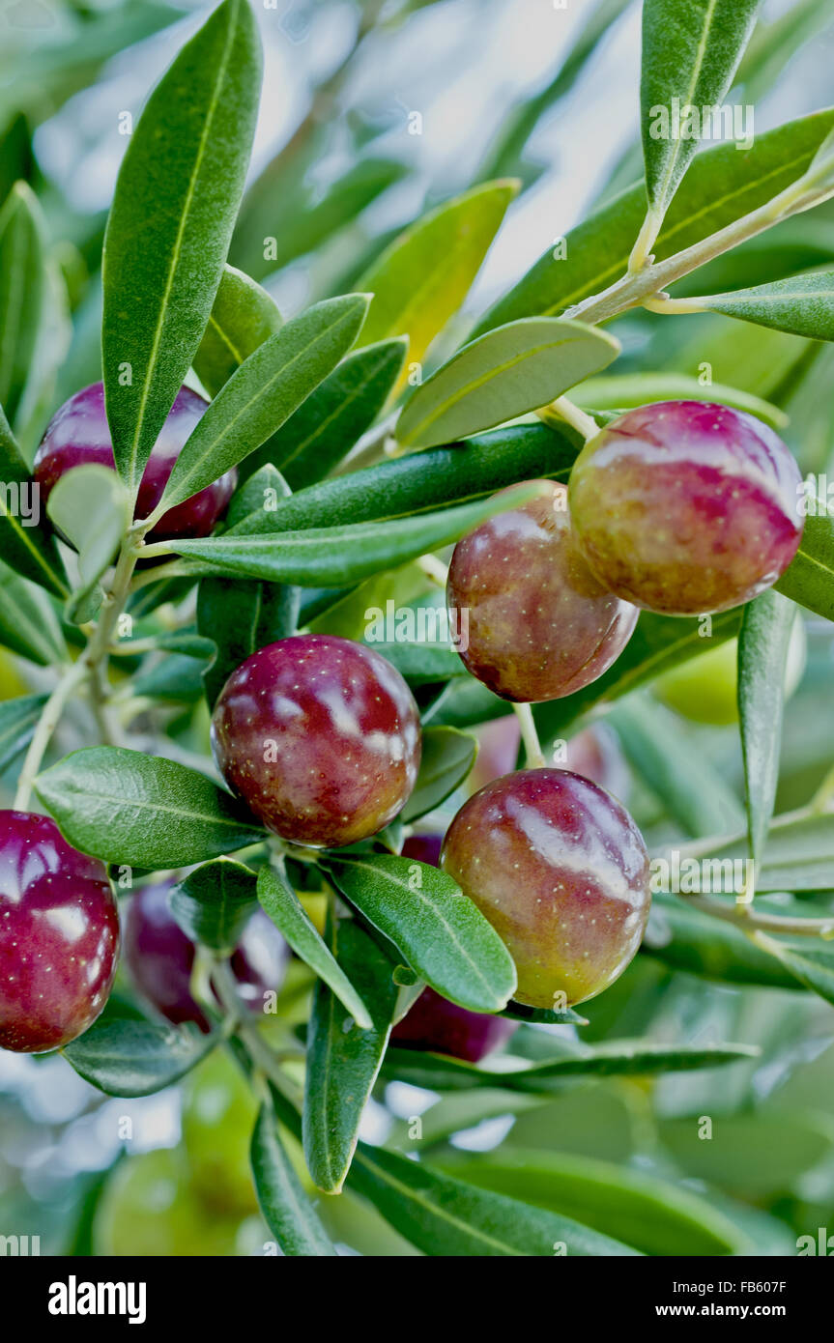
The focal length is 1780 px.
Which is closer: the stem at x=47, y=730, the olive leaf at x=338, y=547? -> The olive leaf.
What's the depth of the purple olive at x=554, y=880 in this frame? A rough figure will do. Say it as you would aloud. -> Eighteen centimetres.
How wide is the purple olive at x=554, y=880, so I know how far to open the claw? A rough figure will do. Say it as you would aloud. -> Two centimetres.
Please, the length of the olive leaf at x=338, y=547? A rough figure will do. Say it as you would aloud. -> Three centimetres.
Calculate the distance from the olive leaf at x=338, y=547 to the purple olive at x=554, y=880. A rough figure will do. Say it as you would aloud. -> Four centimetres.
